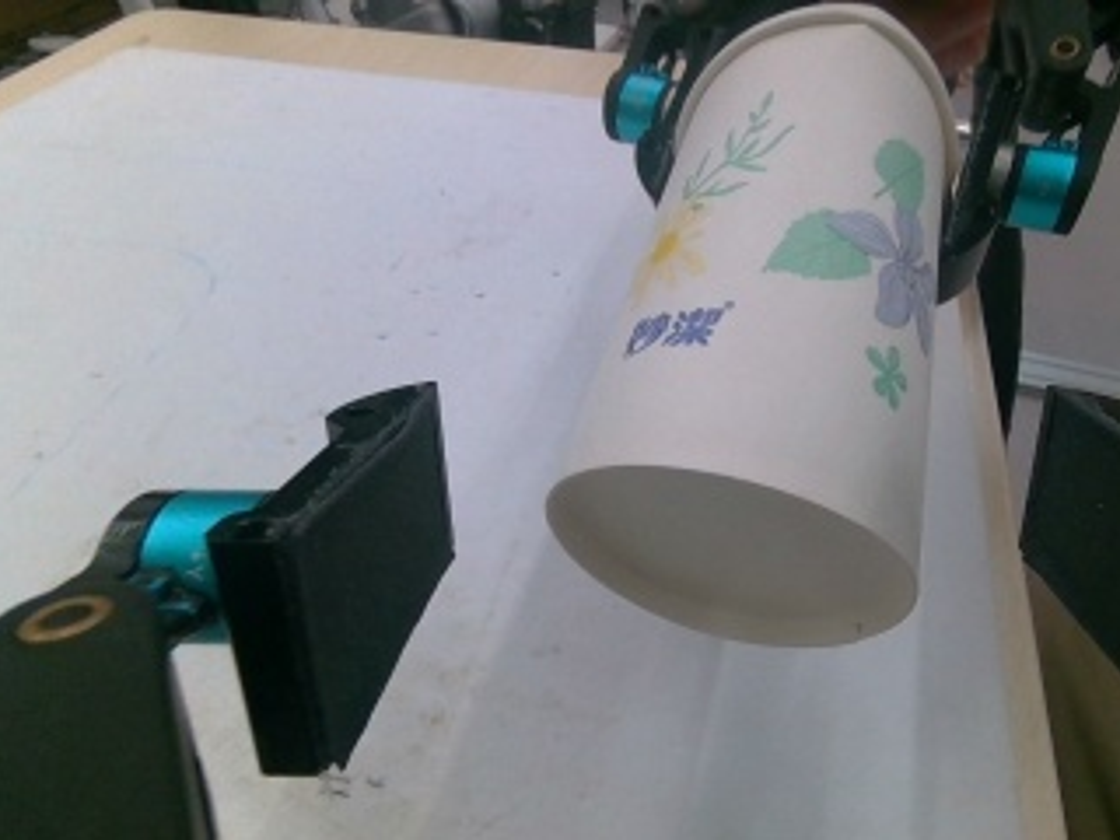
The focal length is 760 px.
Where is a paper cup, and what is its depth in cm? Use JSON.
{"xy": [733, 505], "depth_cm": 9.6}
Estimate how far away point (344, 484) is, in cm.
7.9
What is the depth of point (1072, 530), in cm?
9.4
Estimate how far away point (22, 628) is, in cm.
6.3
